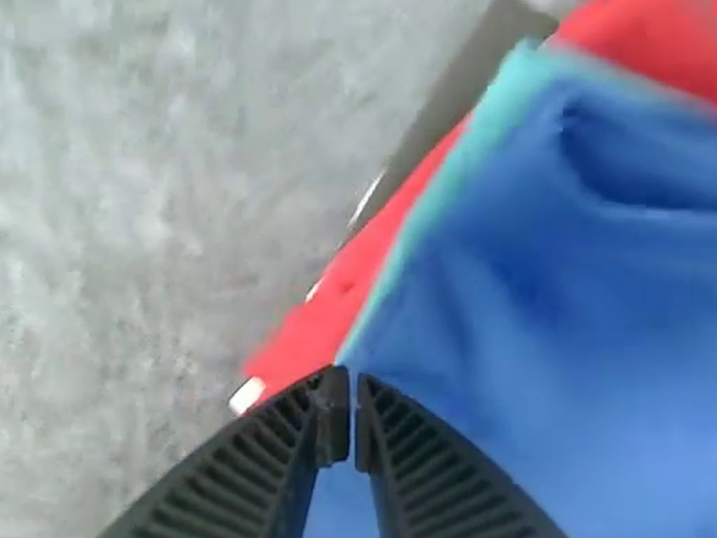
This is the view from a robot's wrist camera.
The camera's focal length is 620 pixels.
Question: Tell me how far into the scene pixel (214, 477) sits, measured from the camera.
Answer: Pixel (214, 477) sits about 98 millimeters away.

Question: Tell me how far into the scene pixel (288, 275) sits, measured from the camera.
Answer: Pixel (288, 275) sits about 208 millimeters away.

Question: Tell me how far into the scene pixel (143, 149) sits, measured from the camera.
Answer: Pixel (143, 149) sits about 194 millimeters away.

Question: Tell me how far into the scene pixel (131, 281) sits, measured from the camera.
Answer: Pixel (131, 281) sits about 207 millimeters away.

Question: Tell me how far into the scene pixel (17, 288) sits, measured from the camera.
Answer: Pixel (17, 288) sits about 206 millimeters away.

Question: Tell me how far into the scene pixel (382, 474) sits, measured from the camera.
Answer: Pixel (382, 474) sits about 102 millimeters away.

